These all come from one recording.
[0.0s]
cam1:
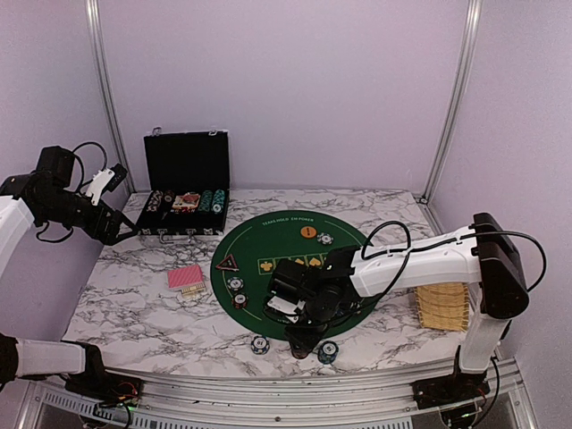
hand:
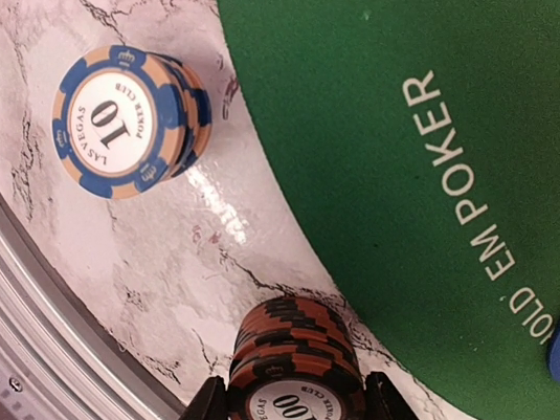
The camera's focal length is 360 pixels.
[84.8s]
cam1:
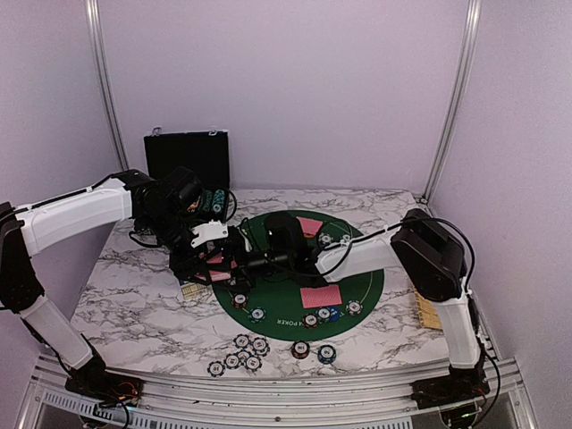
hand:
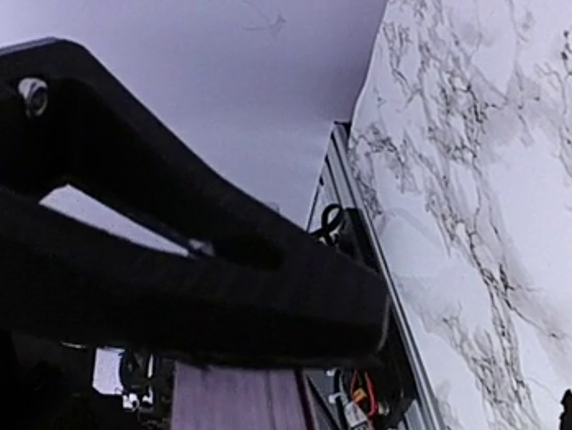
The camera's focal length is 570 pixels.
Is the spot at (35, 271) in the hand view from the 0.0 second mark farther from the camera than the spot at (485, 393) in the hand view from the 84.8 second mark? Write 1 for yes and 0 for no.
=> 0
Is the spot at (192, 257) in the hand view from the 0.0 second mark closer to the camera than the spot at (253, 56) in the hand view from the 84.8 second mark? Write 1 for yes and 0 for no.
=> 1
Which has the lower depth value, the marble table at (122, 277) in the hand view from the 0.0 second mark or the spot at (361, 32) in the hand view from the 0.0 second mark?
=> The spot at (361, 32) in the hand view from the 0.0 second mark
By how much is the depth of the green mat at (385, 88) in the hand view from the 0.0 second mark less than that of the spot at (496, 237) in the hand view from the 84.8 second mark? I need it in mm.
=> 185 millimeters
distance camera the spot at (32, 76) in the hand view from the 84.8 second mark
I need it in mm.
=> 83 millimeters
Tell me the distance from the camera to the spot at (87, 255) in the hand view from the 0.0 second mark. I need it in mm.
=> 122 millimeters
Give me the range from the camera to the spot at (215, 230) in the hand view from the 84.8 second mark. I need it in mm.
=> 84 millimeters
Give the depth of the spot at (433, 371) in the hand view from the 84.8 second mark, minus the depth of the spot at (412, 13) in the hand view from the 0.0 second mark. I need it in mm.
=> 250 millimeters
